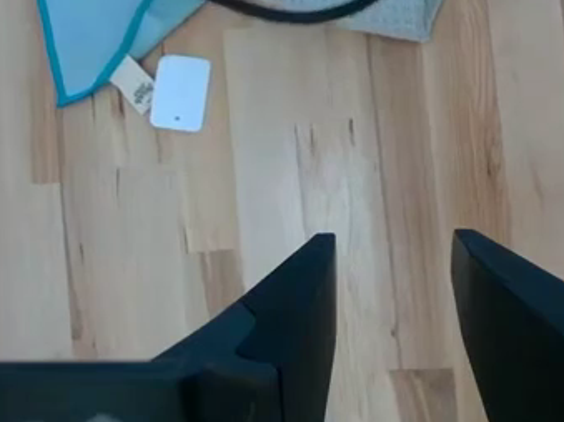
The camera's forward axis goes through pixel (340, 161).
Input: Give me the position of the small white tag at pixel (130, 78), taking the gripper's closed fingertip point as the reference, in centimetres along the camera axes (x right, y down, z forward).
Output: (-15.6, -7.7, 26.2)
Input: camera frame (x right, y down, z forward): where is the teal hem relative to the fingertip point, in centimetres?
Output: (-20.7, -6.4, 27.1)
